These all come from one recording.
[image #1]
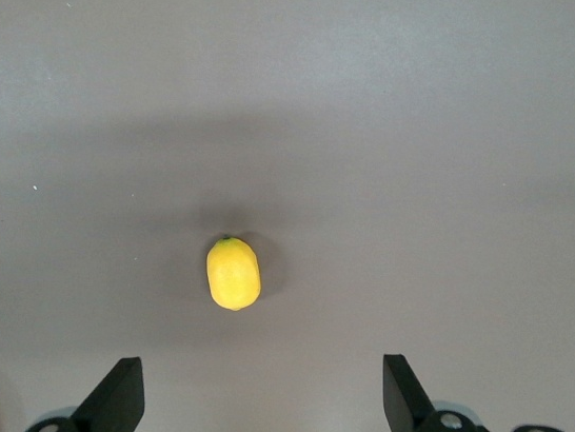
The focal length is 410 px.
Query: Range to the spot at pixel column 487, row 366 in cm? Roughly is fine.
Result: 56
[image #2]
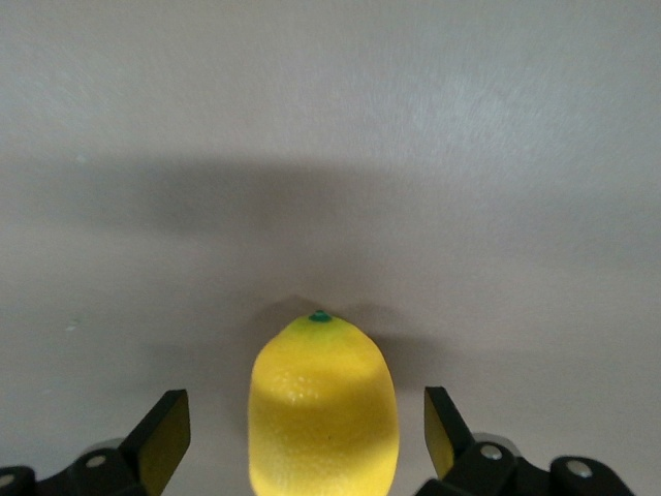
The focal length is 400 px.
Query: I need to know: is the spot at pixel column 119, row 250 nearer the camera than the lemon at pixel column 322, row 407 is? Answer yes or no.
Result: No
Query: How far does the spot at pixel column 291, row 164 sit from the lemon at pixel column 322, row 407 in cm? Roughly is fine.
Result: 10
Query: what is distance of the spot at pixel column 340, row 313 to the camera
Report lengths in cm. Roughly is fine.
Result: 19
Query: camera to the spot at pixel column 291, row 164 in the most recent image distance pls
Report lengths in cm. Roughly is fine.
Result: 17
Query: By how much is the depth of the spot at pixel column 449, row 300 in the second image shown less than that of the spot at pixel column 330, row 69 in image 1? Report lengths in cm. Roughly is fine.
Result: 26
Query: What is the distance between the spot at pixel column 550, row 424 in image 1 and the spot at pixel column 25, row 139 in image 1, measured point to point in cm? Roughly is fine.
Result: 80
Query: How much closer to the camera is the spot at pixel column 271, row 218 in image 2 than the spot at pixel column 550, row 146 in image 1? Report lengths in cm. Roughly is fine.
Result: 29
